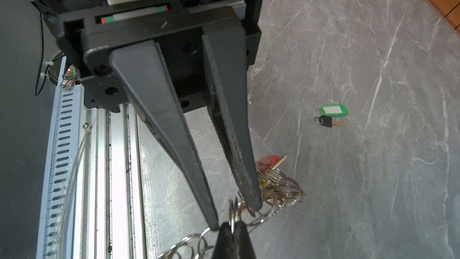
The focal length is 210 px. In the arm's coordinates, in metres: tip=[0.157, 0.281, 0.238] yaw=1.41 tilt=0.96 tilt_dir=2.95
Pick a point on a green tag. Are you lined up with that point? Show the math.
Green tag: pixel (333, 111)
Spot straight below the gripper: (224, 231)
Gap right in the image ≈ 0.192 m
Gap up in the image ≈ 0.175 m
Image right, in the arm's axes = (cos(yaw), sin(yaw)) = (cos(1.41), sin(1.41)) = (0.160, 0.987)
Image up, in the arm's axes = (-sin(yaw), cos(yaw)) = (-0.987, 0.160)
Move = gap right × image right + gap up × image up = 0.192 × (0.160, 0.987) + 0.175 × (-0.987, 0.160) = (-0.142, 0.218) m
Goal = tip + move = (0.157, 0.281) + (-0.142, 0.218) = (0.015, 0.499) m
Length of the move = √((-0.142)² + 0.218²) = 0.260 m
Lined up (within 0.02 m)? 0.260 ≥ 0.02, so no
